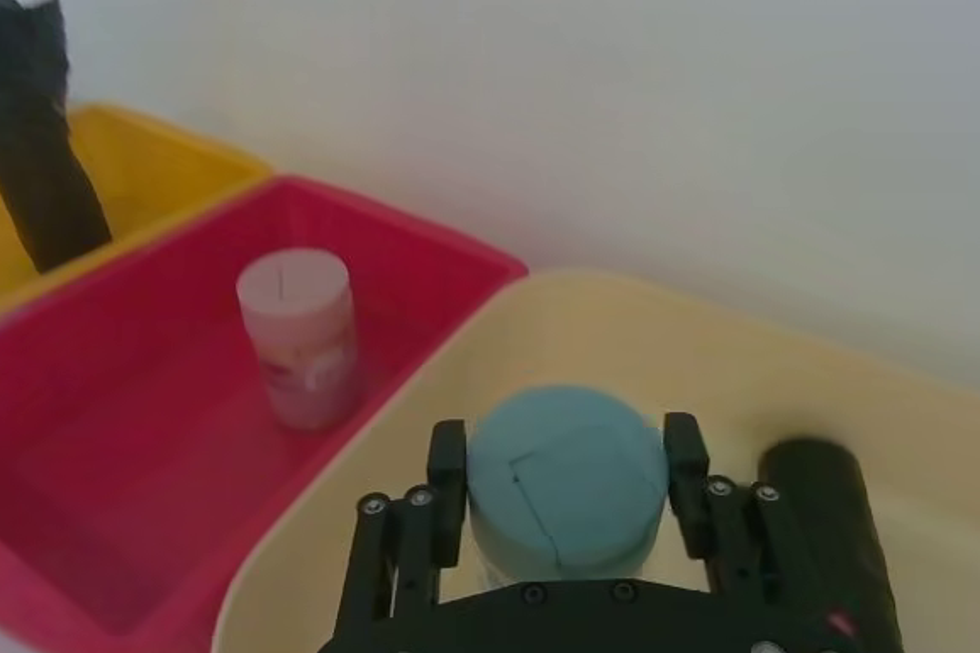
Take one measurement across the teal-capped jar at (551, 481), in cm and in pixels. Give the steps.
Physical span ~ 4.8 cm
Edges: (468, 484), (667, 479)
Span in pixels = sqrt((667 - 468)**2 + (484 - 479)**2) = 199 px
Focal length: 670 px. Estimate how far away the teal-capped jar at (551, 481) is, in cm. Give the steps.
Depth = focal length * physical span / span in pixels = 670 * 4.8 / 199 = 16.2 cm
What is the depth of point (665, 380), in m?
0.347
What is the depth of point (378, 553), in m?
0.139
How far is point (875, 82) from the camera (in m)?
0.290
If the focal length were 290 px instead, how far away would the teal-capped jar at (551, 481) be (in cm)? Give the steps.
Depth = focal length * physical span / span in pixels = 290 * 4.8 / 199 = 7.0 cm
